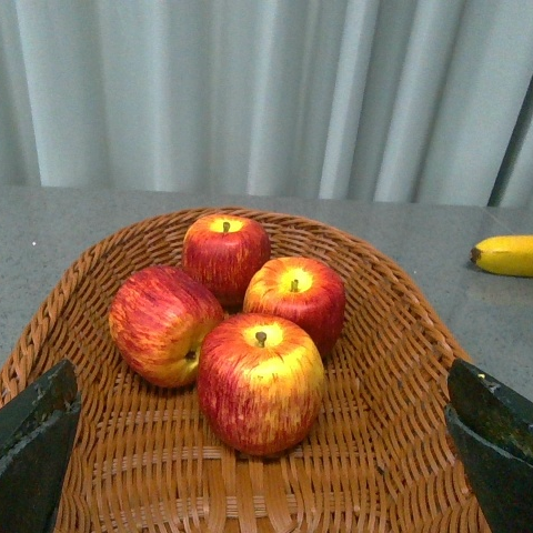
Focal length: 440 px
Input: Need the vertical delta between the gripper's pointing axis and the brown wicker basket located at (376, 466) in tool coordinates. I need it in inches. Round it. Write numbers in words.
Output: down six inches
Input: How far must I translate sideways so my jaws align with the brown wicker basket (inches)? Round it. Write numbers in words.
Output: right three inches
